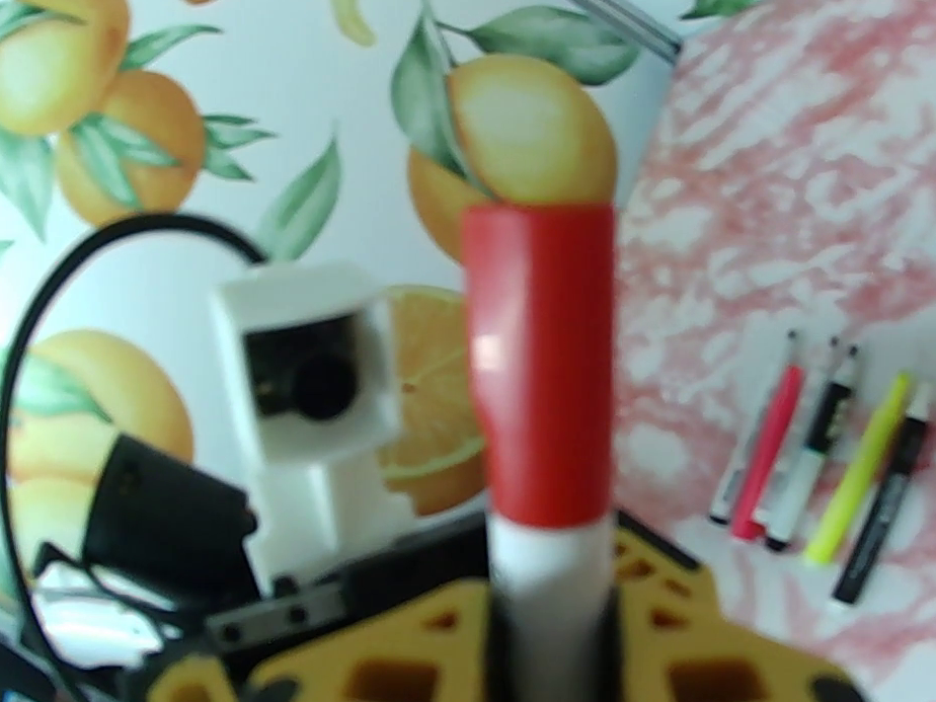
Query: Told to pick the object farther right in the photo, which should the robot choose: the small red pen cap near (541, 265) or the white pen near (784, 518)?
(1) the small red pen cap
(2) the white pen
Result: 2
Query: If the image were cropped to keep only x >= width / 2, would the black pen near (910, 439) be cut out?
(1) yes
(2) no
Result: 2
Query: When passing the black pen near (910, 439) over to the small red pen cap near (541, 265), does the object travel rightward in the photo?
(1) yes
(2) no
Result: 2
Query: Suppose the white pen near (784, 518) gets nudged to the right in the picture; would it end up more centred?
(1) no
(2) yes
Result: 1
